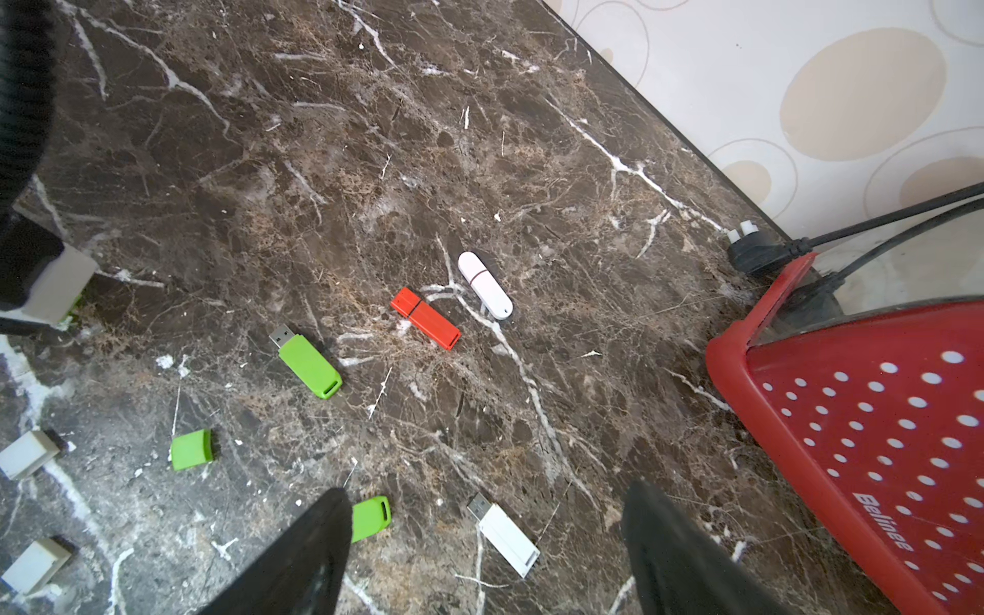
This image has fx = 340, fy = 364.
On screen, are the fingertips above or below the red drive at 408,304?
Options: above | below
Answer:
below
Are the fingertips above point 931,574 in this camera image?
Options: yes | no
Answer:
yes
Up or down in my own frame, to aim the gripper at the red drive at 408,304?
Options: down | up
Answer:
down
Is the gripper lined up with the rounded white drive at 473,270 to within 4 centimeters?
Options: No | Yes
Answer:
Yes
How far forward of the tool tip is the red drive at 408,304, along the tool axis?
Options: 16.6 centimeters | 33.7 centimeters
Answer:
16.6 centimeters
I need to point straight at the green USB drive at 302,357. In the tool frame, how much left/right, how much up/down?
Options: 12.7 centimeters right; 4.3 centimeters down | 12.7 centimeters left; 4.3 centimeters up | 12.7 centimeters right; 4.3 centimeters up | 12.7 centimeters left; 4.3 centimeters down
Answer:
12.7 centimeters left; 4.3 centimeters down
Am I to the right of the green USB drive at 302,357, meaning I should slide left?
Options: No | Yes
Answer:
Yes
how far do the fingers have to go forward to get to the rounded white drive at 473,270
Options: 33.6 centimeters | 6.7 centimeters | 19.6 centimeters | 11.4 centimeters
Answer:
19.6 centimeters
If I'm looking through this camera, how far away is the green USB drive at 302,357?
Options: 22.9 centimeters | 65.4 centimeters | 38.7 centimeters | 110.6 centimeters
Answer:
22.9 centimeters
